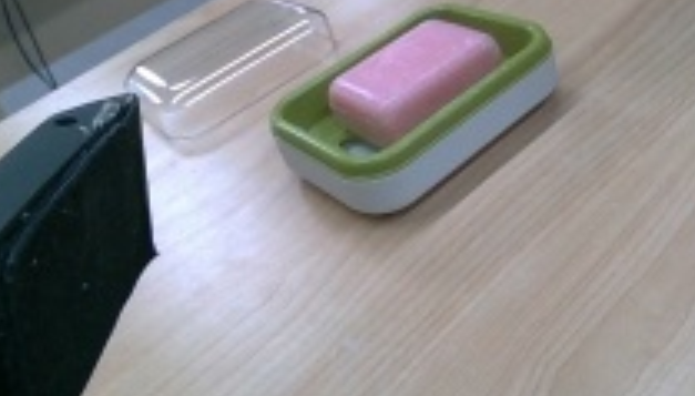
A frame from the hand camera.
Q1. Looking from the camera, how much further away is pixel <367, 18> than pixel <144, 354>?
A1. 18.0cm

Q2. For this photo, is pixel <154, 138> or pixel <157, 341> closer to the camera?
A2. pixel <157, 341>

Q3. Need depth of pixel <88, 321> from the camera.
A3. 8.7cm

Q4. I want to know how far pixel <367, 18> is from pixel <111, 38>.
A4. 130.3cm

